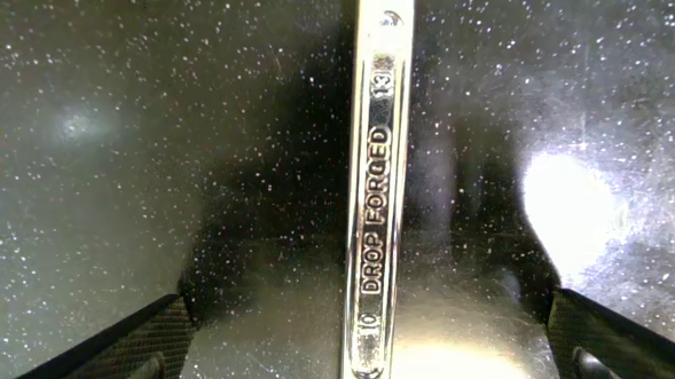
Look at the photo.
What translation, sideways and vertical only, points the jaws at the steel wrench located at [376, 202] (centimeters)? 0.4 right, then 3.4 up
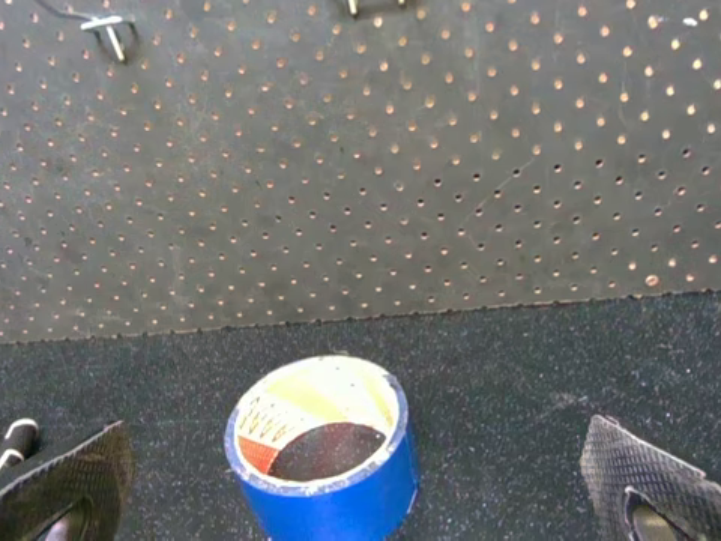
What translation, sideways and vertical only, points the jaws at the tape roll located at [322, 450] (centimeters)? 2.4 left, then 15.3 down
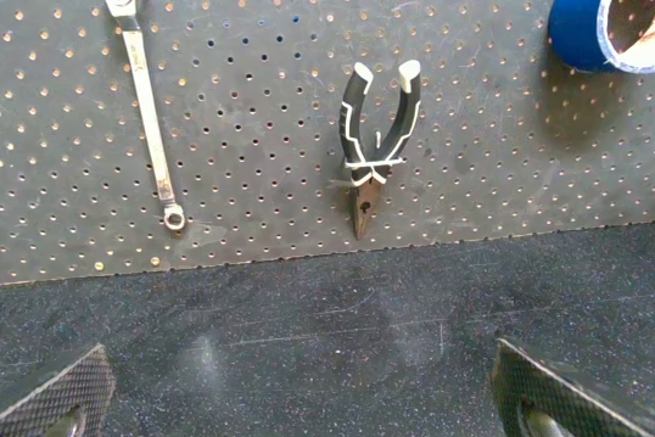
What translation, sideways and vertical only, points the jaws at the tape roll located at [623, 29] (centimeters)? 24.5 right, then 7.0 up
